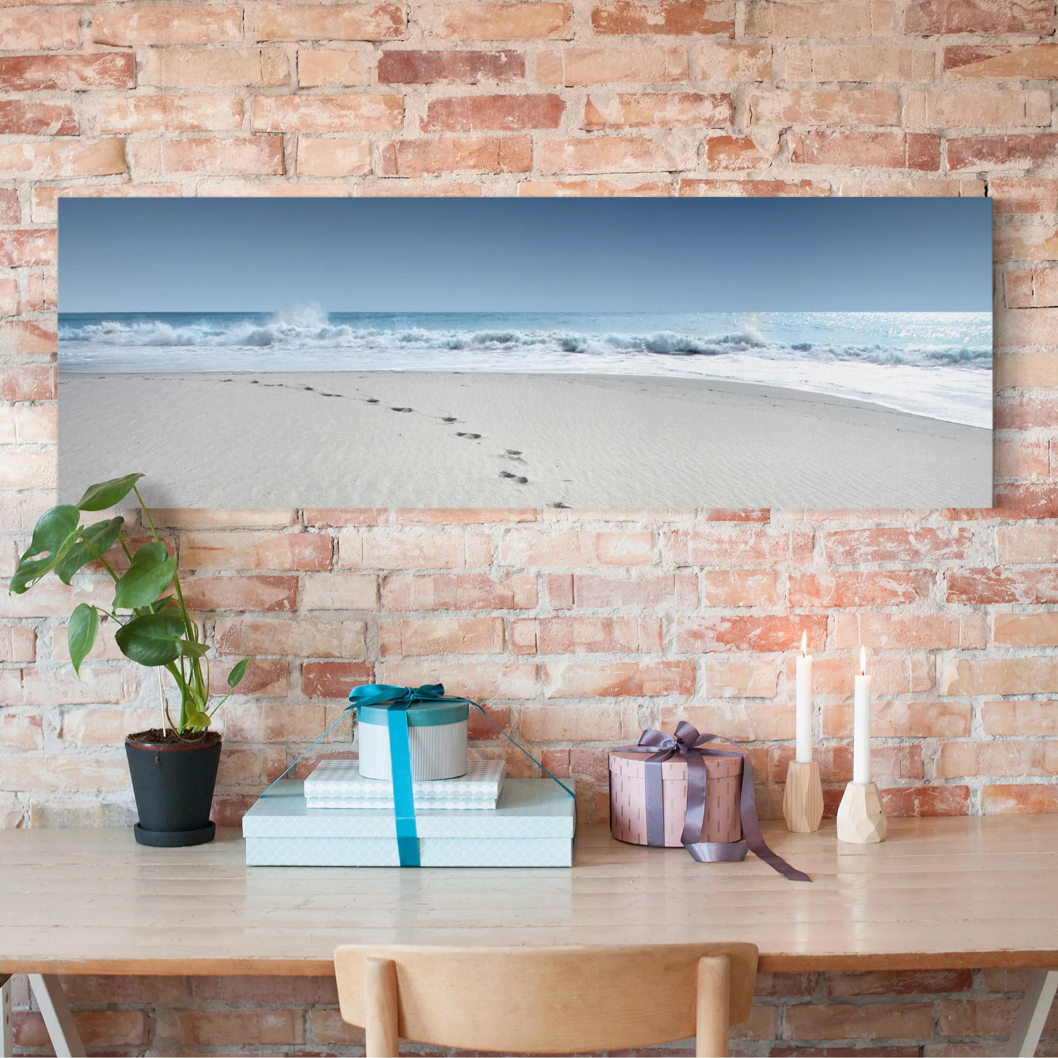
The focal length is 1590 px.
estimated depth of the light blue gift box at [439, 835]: 2.1 m
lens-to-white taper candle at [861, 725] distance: 2.2 m
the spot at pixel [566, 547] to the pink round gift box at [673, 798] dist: 0.4 m
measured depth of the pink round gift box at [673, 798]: 2.1 m
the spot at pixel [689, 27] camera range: 2.3 m
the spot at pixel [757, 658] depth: 2.3 m
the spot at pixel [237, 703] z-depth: 2.3 m
